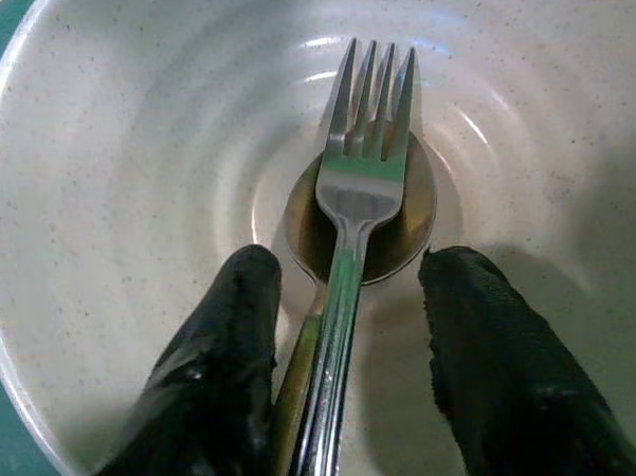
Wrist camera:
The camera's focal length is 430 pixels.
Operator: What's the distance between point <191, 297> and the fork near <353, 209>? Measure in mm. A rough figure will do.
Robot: 55 millimeters
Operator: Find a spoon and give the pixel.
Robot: <406, 209>
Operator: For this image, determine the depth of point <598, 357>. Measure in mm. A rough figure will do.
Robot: 101 millimeters
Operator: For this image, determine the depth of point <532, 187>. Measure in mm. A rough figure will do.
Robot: 123 millimeters
